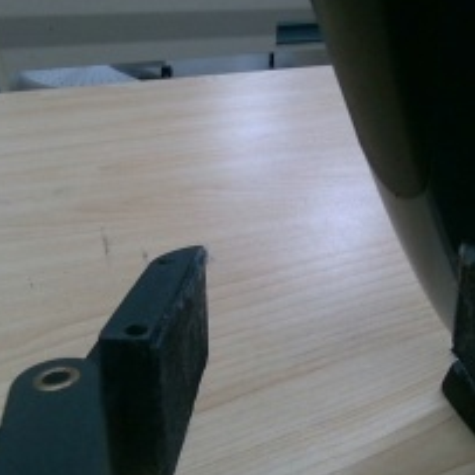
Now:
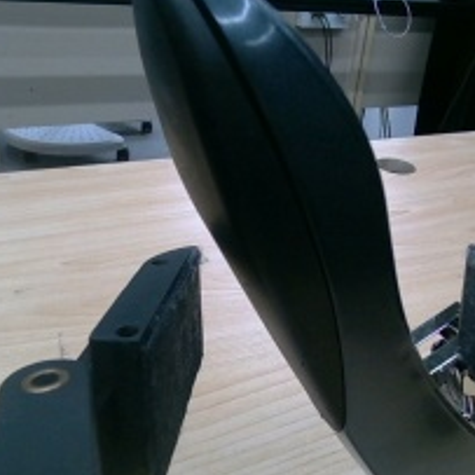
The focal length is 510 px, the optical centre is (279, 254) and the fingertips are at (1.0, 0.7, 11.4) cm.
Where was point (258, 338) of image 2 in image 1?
[298, 231]
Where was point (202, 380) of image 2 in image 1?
[244, 267]
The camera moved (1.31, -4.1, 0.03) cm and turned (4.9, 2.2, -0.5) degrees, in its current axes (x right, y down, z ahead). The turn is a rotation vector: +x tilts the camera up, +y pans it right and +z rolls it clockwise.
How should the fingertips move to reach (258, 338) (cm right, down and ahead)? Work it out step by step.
Same point in image 1: (298, 231)
Lens distortion: small
Without the rotation = (298, 231) rotated by (-4.9, -2.2, 0.5) degrees = (278, 275)
Parallax in y = 275 - 338 = -63 px
Pixels from centre = 275 - 254 = 21 px
Depth = (focal length * move down - pixels from centre * move ahead) / parallax = (510 * (-4.1) - 21 * 0.03) / (-63) = (-2091 - 0.63) / (-63) = -2091.63 / (-63) = 33.2 cm
Right of the camera = (x - centre x) * depth / focal length = (258 - 279) * 33.2 / 510 = -1.4 cm
Down from the camera = (y - centre y) * depth / focal length = (338 - 254) * 33.2 / 510 = 5.5 cm
Offset = (right, down, depth) - fingertips = (-1.4, 5.5, 33.2) - (1.0, 0.7, 11.4) = (-2.4, 4.8, 21.8) cm
Would the fingertips close on that exact spot? no
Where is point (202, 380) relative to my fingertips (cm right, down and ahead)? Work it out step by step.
Same point in image 1: (244, 267)
Lens distortion: small
Without the rotation = (244, 267) rotated by (-4.9, -2.2, 0.5) degrees = (224, 311)
Parallax in y = 311 - 380 = -69 px
Pixels from centre = 311 - 254 = 57 px
Depth = (focal length * move down - pixels from centre * move ahead) / parallax = (510 * (-4.1) - 57 * 0.03) / (-69) = (-2091 - 1.71) / (-69) = -2092.71 / (-69) = 30.3 cm
Right of the camera = (x - centre x) * depth / focal length = (202 - 279) * 30.3 / 510 = -4.6 cm
Down from the camera = (y - centre y) * depth / focal length = (380 - 254) * 30.3 / 510 = 7.5 cm
Offset = (right, down, depth) - fingertips = (-4.6, 7.5, 30.3) - (1.0, 0.7, 11.4) = (-5.6, 6.8, 18.9) cm
Would the fingertips close on that exact spot? no
